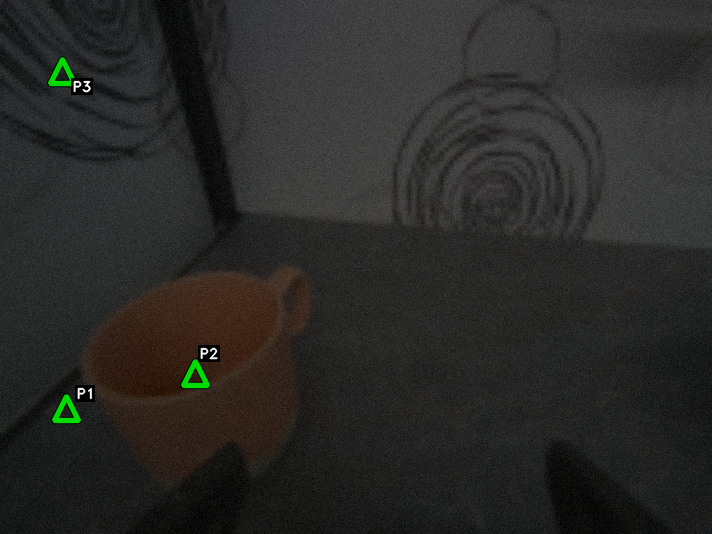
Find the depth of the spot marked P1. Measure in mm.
Roughly 252 millimeters
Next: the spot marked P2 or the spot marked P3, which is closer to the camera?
The spot marked P2
